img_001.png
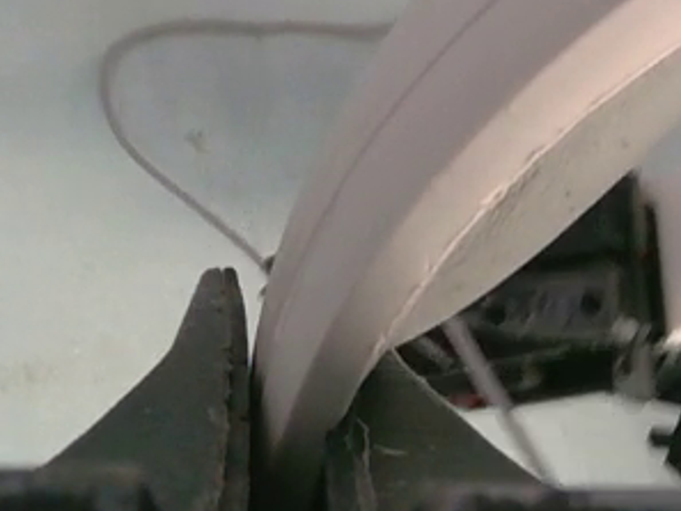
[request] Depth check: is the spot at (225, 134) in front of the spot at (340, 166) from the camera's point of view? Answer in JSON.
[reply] {"value": false}
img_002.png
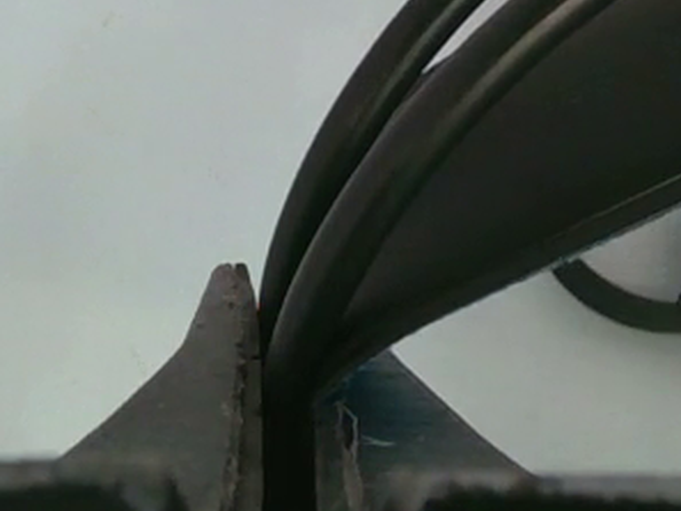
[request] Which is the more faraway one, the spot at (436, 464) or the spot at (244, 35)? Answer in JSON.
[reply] {"value": "spot at (244, 35)"}
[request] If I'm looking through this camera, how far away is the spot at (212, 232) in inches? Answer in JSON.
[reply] {"value_in": 21.0}
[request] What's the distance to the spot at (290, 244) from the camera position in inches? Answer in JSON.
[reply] {"value_in": 4.3}
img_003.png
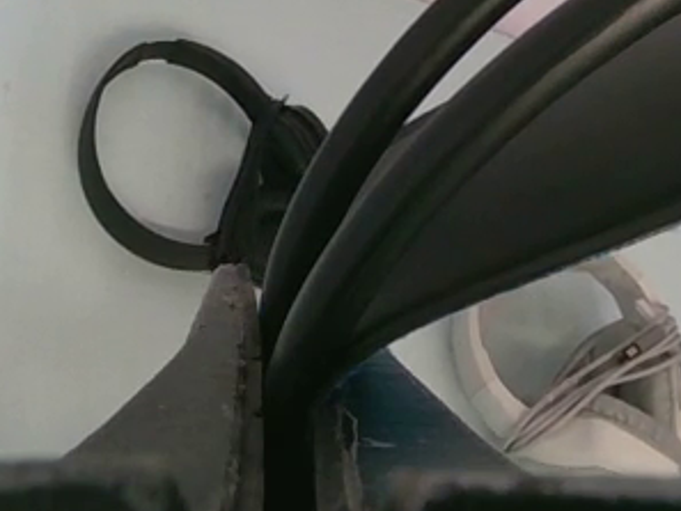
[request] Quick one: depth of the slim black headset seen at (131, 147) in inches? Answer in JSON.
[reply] {"value_in": 24.8}
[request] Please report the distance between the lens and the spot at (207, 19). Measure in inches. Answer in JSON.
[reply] {"value_in": 27.8}
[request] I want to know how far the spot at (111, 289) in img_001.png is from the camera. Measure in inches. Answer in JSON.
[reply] {"value_in": 18.6}
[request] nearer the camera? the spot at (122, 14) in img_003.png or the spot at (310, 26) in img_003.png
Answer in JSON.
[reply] {"value": "spot at (122, 14) in img_003.png"}
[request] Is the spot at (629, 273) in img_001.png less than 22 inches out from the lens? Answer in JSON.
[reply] {"value": true}
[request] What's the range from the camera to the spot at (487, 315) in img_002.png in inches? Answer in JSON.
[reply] {"value_in": 21.3}
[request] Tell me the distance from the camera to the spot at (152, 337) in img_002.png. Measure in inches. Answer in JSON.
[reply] {"value_in": 19.6}
